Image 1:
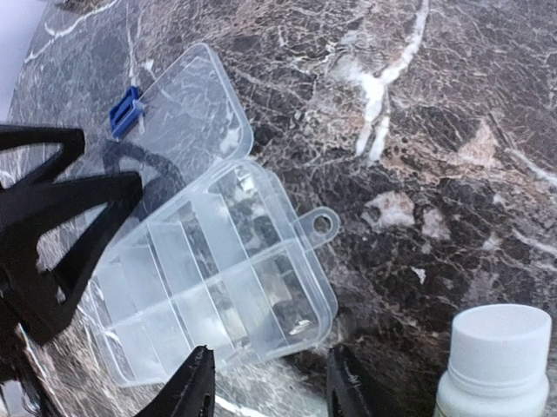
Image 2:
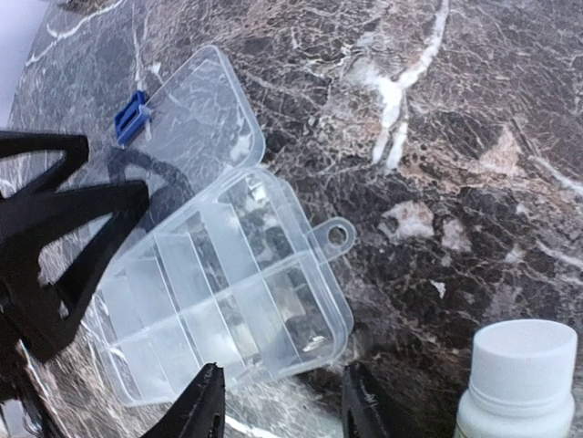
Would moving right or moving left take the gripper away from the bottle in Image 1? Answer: left
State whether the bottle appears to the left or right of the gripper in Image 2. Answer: right
